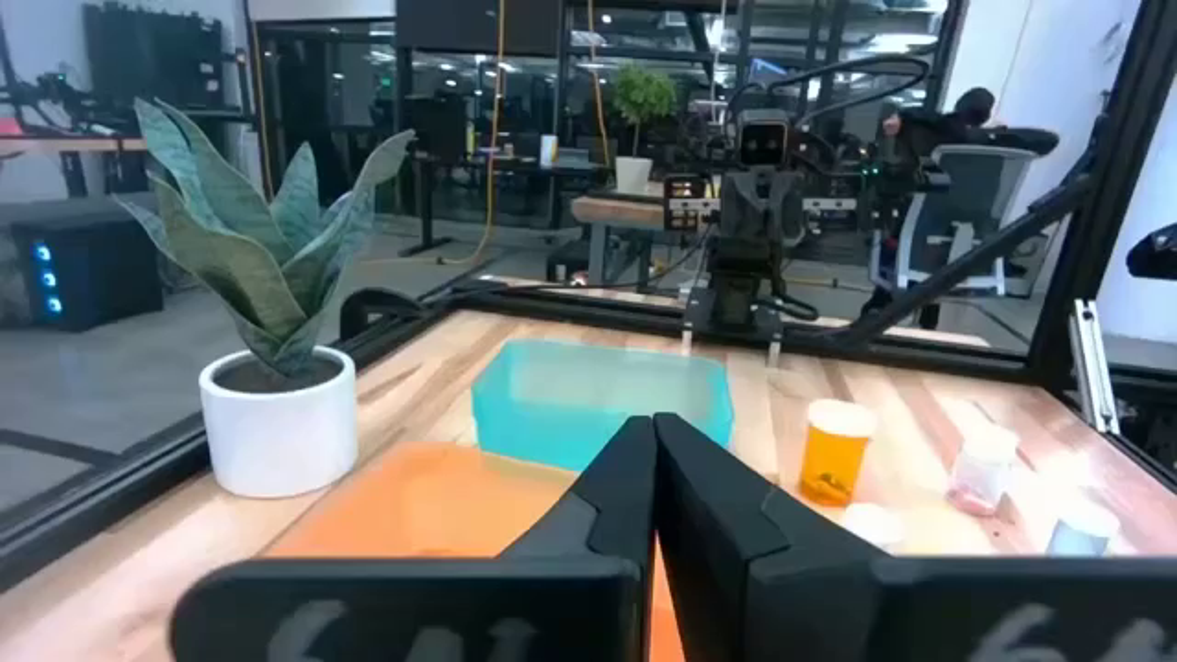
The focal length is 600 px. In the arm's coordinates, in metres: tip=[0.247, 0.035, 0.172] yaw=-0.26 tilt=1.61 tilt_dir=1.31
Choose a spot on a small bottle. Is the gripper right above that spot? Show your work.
Small bottle: at (982, 467)
Where the gripper would land: below the picture
Offset right in the picture: about 0.282 m
Offset up in the picture: about 0.276 m
Picture right, in the arm's axes = (cos(yaw), sin(yaw)) = (cos(-0.26), sin(-0.26)) = (0.966, -0.257)
Picture up, in the arm's axes = (-sin(yaw), cos(yaw)) = (0.257, 0.966)
Move = offset right * picture right + offset up * picture up = 0.282 * (0.966, -0.257) + 0.276 * (0.257, 0.966) = (0.343, 0.194) m
Target = tip + move = (0.247, 0.035) + (0.343, 0.194) = (0.590, 0.229) m
Distance to move = sqrt(0.343^2 + 0.194^2) = 0.394 m
Lined up (within 0.02 m)? 0.394 >= 0.02, so no
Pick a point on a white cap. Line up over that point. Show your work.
White cap: at (843, 420)
Where the gripper would land: below the picture
Offset right in the picture: about 0.176 m
Offset up in the picture: about 0.281 m
Picture right, in the arm's axes = (cos(yaw), sin(yaw)) = (cos(-0.26), sin(-0.26)) = (0.966, -0.257)
Picture up, in the arm's axes = (-sin(yaw), cos(yaw)) = (0.257, 0.966)
Move = offset right * picture right + offset up * picture up = 0.176 * (0.966, -0.257) + 0.281 * (0.257, 0.966) = (0.242, 0.226) m
Target = tip + move = (0.247, 0.035) + (0.242, 0.226) = (0.489, 0.261) m
Distance to move = sqrt(0.242^2 + 0.226^2) = 0.331 m
Already lined up (within 0.02 m)? 0.331 >= 0.02, so no
